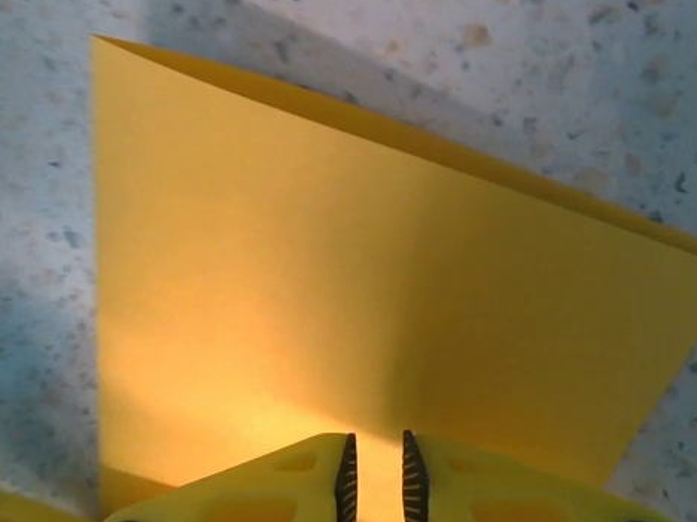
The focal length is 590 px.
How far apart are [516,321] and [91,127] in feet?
0.293

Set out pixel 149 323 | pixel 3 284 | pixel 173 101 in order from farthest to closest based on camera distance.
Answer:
1. pixel 3 284
2. pixel 149 323
3. pixel 173 101

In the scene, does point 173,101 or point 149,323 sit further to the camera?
point 149,323

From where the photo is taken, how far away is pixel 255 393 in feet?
0.363

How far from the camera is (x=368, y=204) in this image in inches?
3.39

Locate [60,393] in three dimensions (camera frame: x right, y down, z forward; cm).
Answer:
(-7.3, 3.3, 15.0)

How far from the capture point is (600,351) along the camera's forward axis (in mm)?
78

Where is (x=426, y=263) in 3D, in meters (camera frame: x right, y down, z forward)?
(0.012, 0.000, 0.085)

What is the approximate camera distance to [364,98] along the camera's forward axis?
3.40 inches

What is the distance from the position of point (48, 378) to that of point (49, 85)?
0.244 feet

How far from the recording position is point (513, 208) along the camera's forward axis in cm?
7.7

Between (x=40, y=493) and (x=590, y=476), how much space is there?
15.4cm

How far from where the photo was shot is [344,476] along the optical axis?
0.080 metres

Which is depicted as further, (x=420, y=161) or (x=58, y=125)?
(x=58, y=125)

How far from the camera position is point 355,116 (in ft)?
0.283

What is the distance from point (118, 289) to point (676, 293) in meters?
0.099

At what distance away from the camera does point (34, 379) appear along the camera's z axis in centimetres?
15.4

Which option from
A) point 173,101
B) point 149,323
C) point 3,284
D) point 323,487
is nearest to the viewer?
point 323,487

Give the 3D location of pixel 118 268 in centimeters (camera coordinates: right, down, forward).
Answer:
(-4.5, 0.1, 11.6)

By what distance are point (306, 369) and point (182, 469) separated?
0.047 m

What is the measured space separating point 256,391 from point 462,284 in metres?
0.048

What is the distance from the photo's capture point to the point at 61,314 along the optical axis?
0.140 metres

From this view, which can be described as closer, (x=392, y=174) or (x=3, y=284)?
(x=392, y=174)
